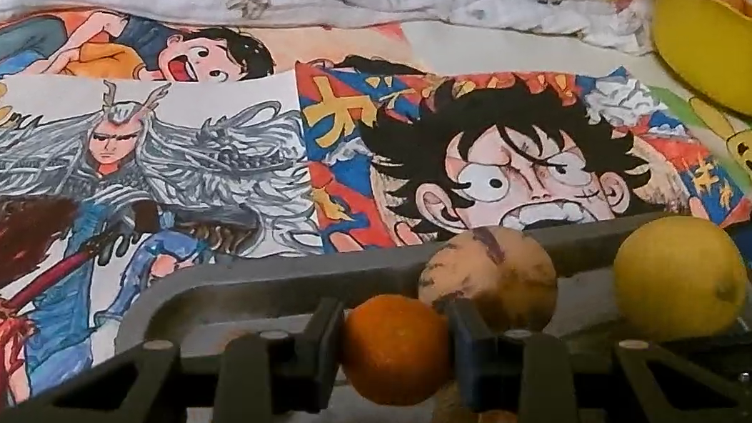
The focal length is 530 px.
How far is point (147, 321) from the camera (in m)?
0.179
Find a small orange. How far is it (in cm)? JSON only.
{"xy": [396, 341], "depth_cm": 13.4}
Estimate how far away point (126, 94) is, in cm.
29.6
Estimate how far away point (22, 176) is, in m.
0.230
